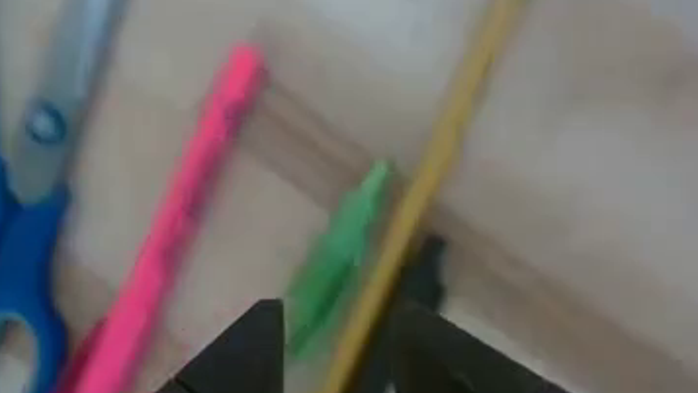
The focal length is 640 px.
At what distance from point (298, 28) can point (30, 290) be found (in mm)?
105

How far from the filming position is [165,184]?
175mm

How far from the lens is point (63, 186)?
174 mm

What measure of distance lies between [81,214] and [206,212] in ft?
0.124

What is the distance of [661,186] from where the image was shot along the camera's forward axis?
0.168 metres

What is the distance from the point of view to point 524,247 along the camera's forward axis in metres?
0.170

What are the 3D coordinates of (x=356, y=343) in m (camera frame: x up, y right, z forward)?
(-0.040, 0.002, 0.171)

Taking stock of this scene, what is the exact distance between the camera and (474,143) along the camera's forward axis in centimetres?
17.0

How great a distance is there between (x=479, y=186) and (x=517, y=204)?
0.010 meters

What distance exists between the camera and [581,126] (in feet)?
0.553

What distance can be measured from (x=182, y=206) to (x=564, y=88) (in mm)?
104

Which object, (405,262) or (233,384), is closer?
(233,384)

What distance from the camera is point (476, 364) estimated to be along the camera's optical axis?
0.081 metres

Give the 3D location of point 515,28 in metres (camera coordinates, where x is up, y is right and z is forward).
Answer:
(0.043, 0.042, 0.169)

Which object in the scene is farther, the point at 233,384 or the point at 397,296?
the point at 397,296

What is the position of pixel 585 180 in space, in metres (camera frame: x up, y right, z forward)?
(0.004, 0.059, 0.169)

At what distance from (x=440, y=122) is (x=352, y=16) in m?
0.036

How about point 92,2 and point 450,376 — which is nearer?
point 450,376

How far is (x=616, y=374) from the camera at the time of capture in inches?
6.66

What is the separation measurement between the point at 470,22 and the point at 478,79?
15 mm

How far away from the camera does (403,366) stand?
96 mm
